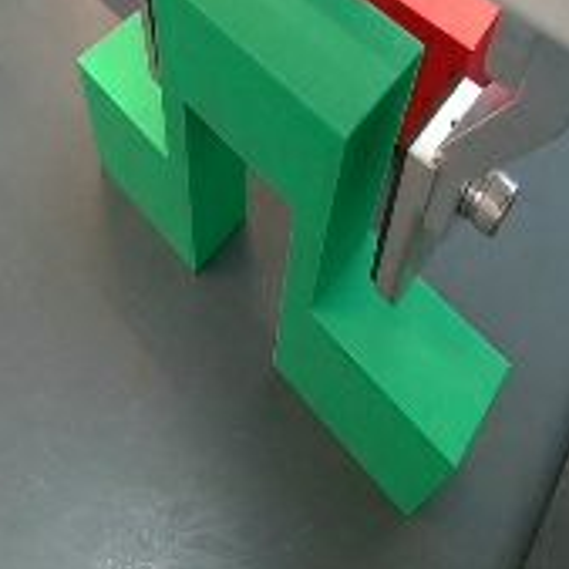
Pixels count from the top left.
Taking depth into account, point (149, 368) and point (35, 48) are 5.6 inches apart.
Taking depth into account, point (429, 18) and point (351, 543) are 5.6 inches apart.
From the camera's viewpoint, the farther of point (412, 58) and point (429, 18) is point (429, 18).
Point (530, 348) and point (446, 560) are 2.9 inches apart.
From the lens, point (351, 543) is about 6.9 inches away.
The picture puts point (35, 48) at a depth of 9.7 inches.
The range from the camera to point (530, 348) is 8.2 inches.
